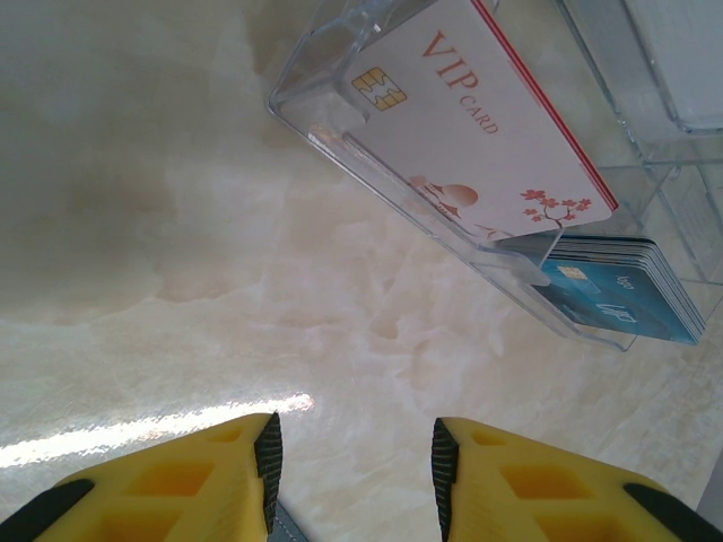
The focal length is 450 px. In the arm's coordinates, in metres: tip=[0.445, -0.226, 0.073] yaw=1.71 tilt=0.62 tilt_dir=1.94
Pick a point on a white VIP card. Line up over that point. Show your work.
White VIP card: pixel (463, 123)
Where the gripper would land: (255, 338)
Gap right in the image ≈ 0.041 m
Gap up in the image ≈ 0.063 m
Image right, in the arm's axes = (cos(yaw), sin(yaw)) = (cos(1.71), sin(1.71)) = (-0.139, 0.990)
Image up, in the arm's axes = (-sin(yaw), cos(yaw)) = (-0.990, -0.139)
Move = gap right * image right + gap up * image up = 0.041 * (-0.139, 0.990) + 0.063 * (-0.990, -0.139) = (-0.068, 0.032) m
Goal = tip + move = (0.445, -0.226) + (-0.068, 0.032) = (0.377, -0.194) m
Distance to move = sqrt((-0.068)^2 + 0.032^2) = 0.075 m
Already lined up (within 0.02 m)? 0.075 >= 0.02, so no
